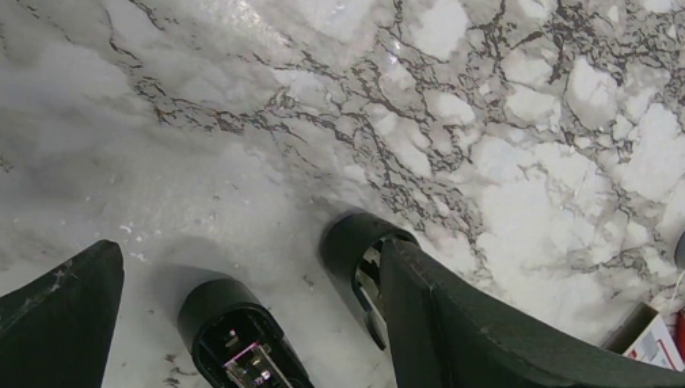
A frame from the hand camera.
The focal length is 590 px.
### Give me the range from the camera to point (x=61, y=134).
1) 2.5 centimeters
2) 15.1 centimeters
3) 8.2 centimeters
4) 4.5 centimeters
2

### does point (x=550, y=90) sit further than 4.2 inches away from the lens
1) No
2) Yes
2

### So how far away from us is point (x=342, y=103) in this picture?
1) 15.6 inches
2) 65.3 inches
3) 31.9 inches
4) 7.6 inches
4

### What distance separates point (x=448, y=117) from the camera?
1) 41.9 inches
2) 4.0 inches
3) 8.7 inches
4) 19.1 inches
3

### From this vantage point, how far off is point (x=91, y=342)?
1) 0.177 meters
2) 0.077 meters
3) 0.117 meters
3

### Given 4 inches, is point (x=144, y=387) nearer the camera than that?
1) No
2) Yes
1

